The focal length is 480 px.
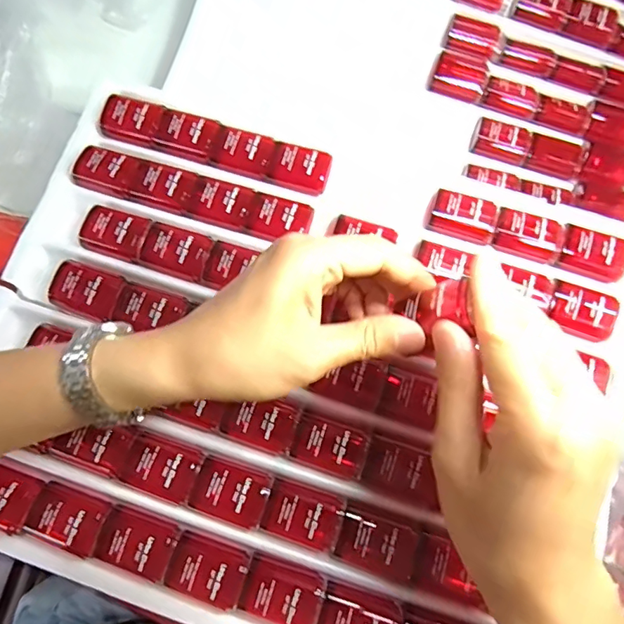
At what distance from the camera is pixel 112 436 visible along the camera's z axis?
0.276m

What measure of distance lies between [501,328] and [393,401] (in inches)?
4.42

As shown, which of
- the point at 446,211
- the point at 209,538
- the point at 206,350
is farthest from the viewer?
the point at 446,211

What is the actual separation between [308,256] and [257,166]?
0.486 ft

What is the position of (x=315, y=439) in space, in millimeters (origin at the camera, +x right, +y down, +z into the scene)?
(2, 73, 274)

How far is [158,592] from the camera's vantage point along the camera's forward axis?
0.947 ft

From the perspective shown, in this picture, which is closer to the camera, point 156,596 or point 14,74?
point 156,596

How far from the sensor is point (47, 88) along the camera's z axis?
0.403 m

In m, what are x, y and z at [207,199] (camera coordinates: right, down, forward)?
(-0.068, -0.074, 0.313)

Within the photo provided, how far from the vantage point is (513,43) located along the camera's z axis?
0.394 meters

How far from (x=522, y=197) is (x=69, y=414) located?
0.335m

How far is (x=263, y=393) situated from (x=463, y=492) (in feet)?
0.288

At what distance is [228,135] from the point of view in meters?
0.325

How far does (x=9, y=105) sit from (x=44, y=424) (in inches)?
12.60

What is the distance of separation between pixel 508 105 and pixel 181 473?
0.369 m

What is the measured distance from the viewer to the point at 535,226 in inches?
12.19

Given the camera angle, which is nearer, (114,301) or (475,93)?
(114,301)

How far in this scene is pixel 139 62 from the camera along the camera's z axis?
44.3 cm

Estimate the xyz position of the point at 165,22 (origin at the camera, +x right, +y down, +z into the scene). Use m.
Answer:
(-0.142, -0.280, 0.463)

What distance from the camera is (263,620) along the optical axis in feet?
0.834

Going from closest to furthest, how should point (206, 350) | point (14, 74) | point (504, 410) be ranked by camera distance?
1. point (504, 410)
2. point (206, 350)
3. point (14, 74)

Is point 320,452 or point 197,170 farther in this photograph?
point 197,170

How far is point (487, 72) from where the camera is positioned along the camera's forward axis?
1.264 feet
